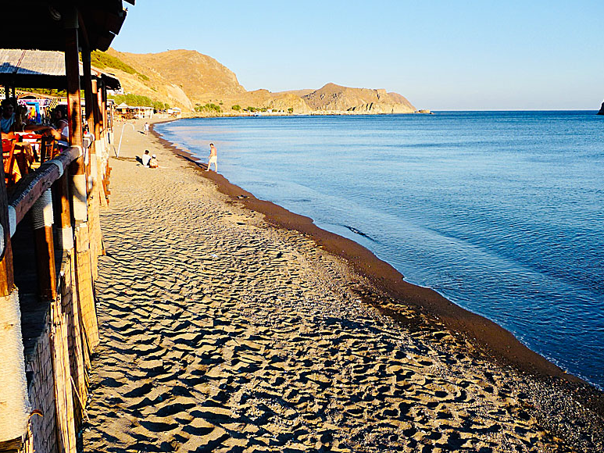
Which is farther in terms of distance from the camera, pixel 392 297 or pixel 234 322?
pixel 392 297

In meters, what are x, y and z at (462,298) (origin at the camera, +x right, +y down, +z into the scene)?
(3.53, 1.59, 9.99)

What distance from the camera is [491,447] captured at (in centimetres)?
510

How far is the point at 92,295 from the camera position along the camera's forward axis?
237 inches

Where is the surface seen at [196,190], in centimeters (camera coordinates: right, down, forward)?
(-441, -152, 1903)

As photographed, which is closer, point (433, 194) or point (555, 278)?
point (555, 278)

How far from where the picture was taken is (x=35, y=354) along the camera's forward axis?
110 inches

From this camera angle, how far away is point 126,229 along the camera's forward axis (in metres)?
12.0

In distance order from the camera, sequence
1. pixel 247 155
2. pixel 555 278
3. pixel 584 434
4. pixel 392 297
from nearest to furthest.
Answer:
pixel 584 434 → pixel 392 297 → pixel 555 278 → pixel 247 155

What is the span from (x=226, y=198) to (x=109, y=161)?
1017 centimetres

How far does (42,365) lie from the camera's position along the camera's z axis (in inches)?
120

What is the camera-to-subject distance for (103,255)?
9.39 meters

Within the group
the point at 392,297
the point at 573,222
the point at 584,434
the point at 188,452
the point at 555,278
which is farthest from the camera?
the point at 573,222

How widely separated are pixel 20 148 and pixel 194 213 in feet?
25.9

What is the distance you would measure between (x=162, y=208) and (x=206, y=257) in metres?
5.27

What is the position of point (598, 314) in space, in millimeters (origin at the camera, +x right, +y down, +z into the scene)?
(6269, 1855, 9604)

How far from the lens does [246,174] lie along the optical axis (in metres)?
27.6

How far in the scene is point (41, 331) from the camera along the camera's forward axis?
10.1 feet

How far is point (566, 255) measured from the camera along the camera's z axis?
13666mm

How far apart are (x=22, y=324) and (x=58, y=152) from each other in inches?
205

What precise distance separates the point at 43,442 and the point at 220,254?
309 inches

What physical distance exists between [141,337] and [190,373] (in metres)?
1.16

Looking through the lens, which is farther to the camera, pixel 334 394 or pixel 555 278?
pixel 555 278
